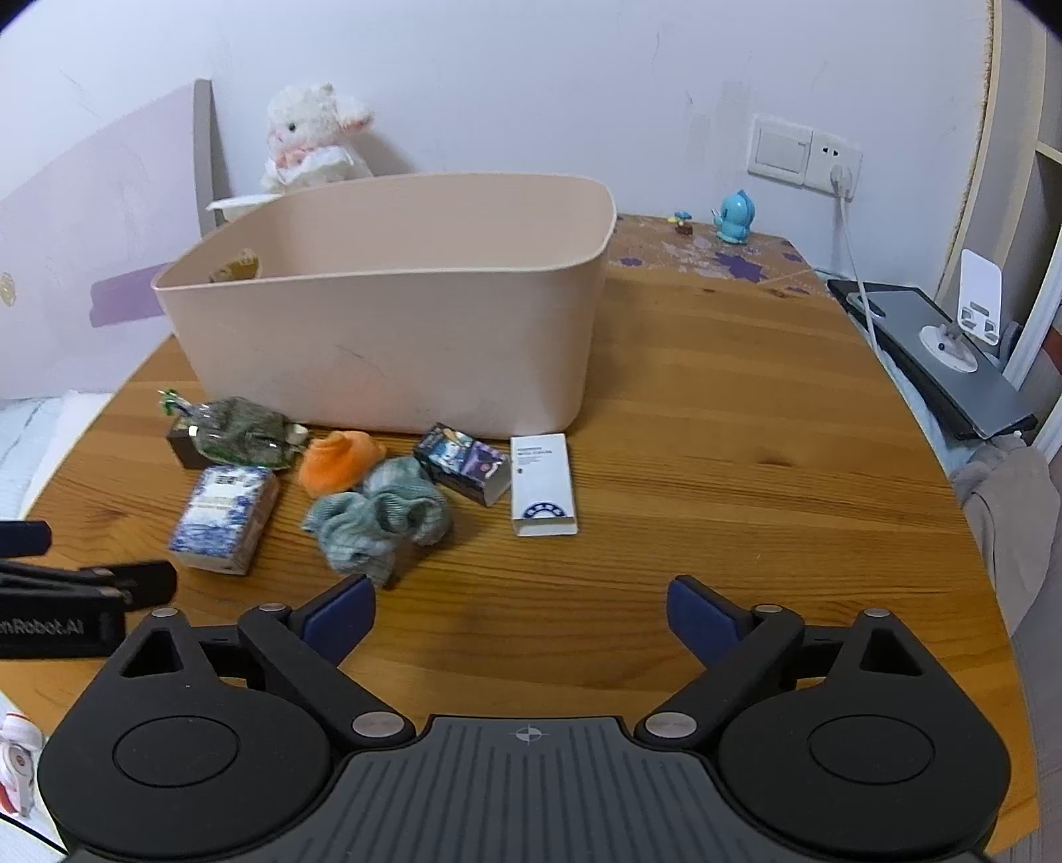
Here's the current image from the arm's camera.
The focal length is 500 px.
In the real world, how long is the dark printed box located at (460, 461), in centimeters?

5.5

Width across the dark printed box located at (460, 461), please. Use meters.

0.030

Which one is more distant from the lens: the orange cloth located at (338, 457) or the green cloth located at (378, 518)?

orange cloth

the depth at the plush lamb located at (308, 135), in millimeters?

468

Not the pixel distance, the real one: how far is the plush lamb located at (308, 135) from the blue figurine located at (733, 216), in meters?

0.544

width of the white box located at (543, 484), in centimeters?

3.2

